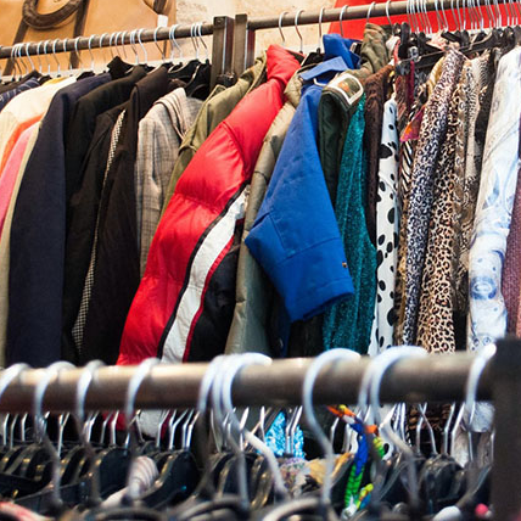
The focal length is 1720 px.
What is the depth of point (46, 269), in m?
3.195
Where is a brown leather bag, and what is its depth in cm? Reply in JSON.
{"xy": [79, 7], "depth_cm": 405.1}
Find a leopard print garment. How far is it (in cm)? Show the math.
Position in the image: (425, 189)
Opposite edges: (404, 341), (449, 52)
Span in the image = √((449 − 404)² + (341 − 52)²) = 292 px
Real span ≈ 52.3 cm
Distance from the camera = focal length × real span ÷ span in the image = 1720 × 52.3 ÷ 292 = 308.1 cm
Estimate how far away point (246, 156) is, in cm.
319.2
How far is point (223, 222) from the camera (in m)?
3.084
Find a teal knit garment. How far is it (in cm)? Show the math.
Position in the image: (354, 246)
Opposite edges: (352, 349), (354, 110)
Span in the image = √((354 − 352)² + (349 − 110)²) = 239 px
Real span ≈ 42.5 cm
Distance from the camera = focal length × real span ÷ span in the image = 1720 × 42.5 ÷ 239 = 305.9 cm
